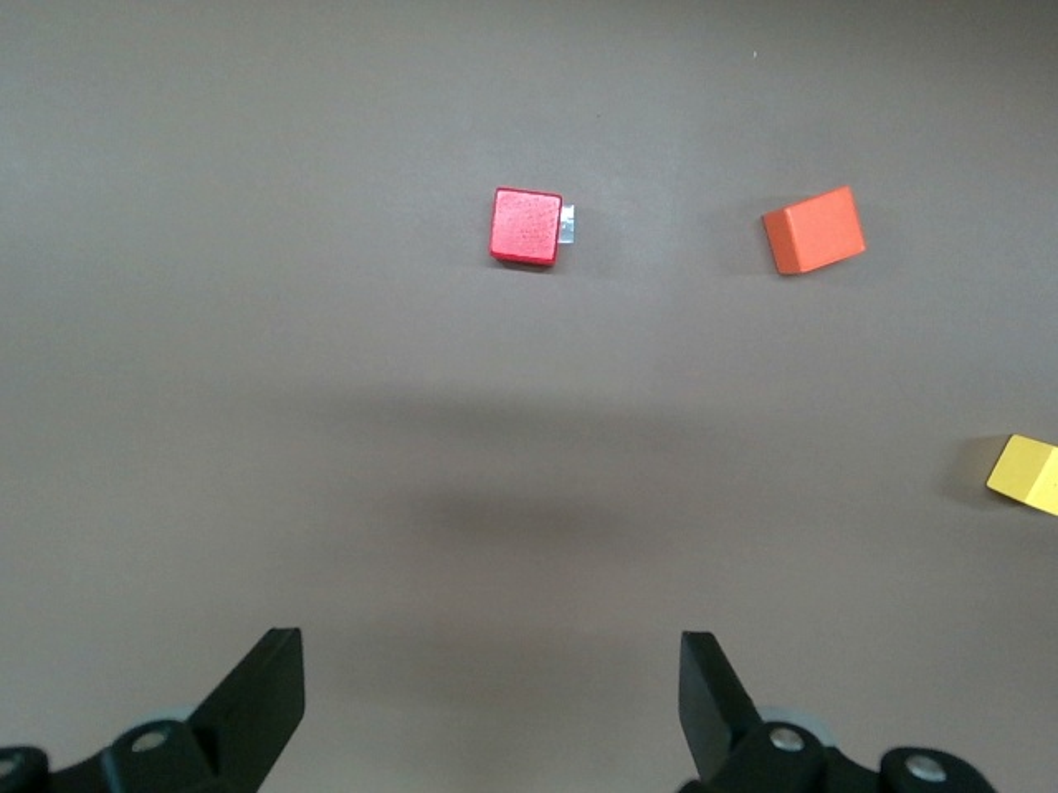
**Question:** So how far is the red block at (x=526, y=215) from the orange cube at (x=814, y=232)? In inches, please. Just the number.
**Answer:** 8.3

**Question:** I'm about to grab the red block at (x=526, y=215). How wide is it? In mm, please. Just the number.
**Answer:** 48

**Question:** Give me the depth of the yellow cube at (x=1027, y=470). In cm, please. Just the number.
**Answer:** 50.5

